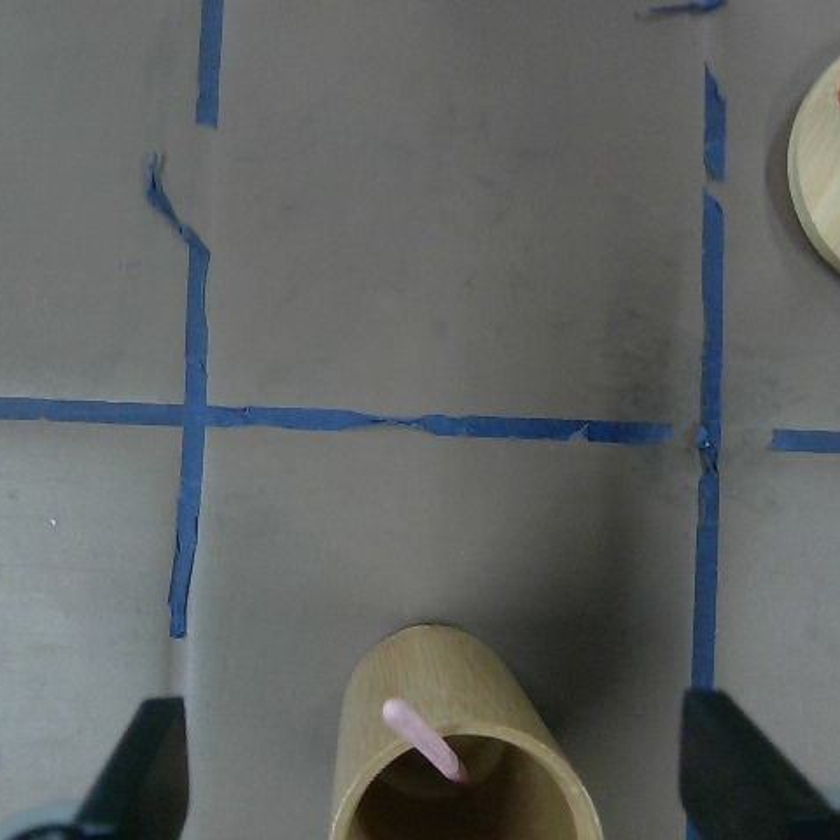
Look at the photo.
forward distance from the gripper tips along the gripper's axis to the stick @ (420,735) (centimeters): 8
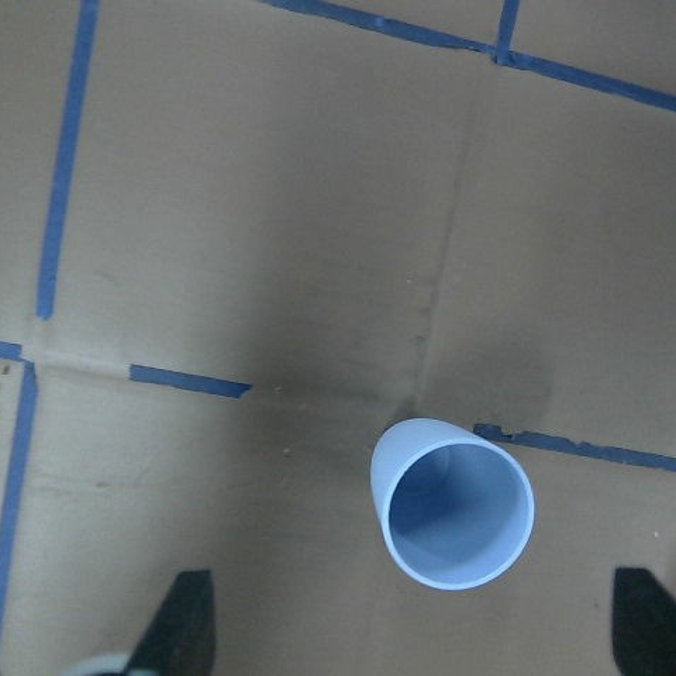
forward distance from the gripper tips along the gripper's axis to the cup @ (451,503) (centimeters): 24
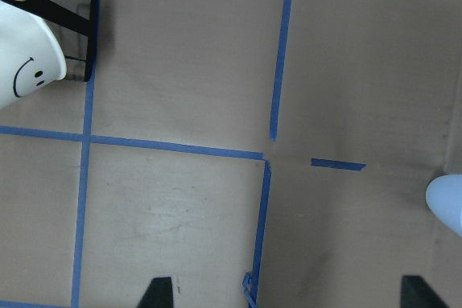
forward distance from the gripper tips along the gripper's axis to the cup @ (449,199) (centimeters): 27
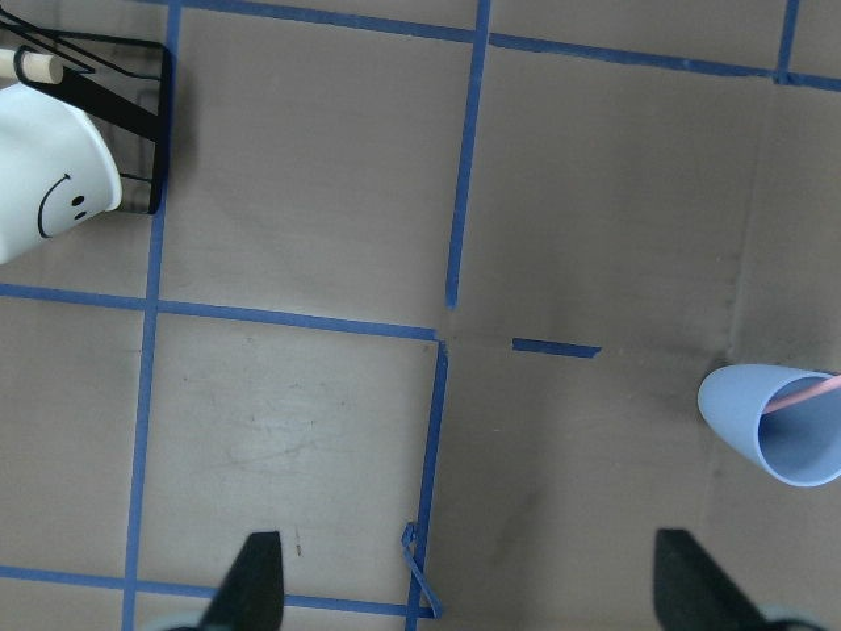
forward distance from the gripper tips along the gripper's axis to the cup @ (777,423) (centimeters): 32
